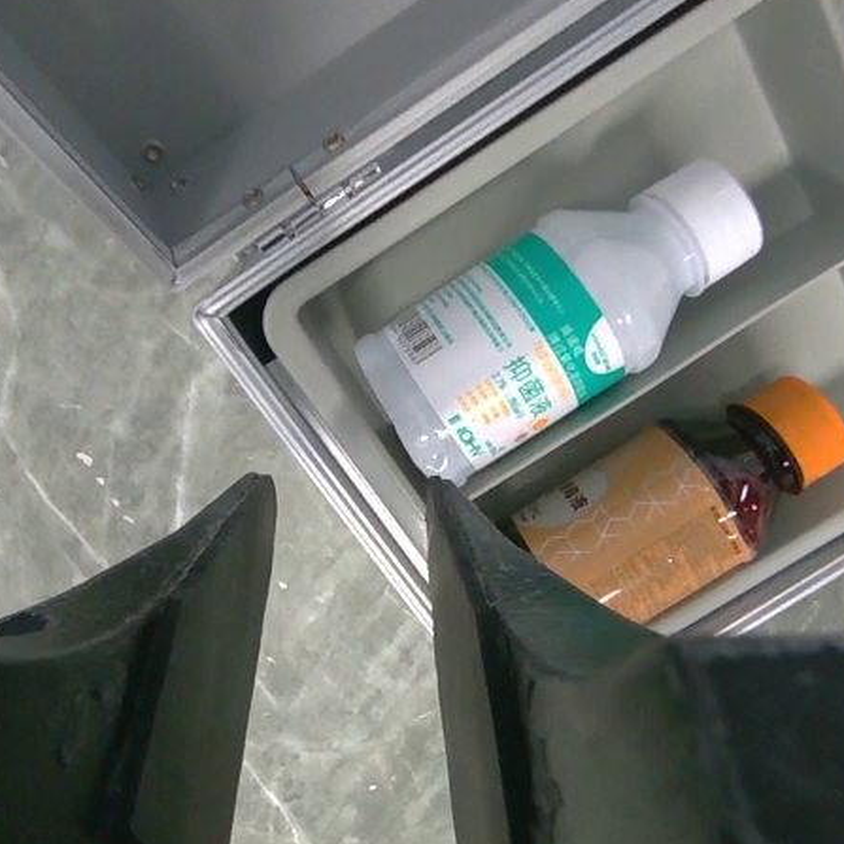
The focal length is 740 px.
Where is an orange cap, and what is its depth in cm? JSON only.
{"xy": [790, 405], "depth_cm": 19.8}
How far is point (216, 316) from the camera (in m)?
0.167
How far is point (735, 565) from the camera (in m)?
0.196
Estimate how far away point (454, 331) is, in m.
0.173
